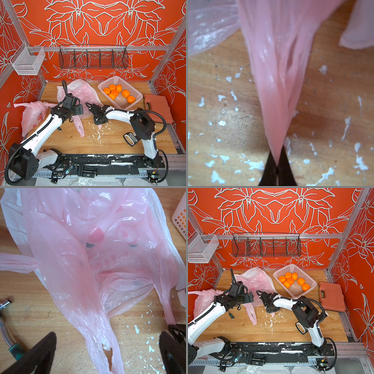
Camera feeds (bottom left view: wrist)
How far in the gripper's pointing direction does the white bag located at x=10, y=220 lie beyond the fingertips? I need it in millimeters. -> 153mm
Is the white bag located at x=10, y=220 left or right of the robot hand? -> left
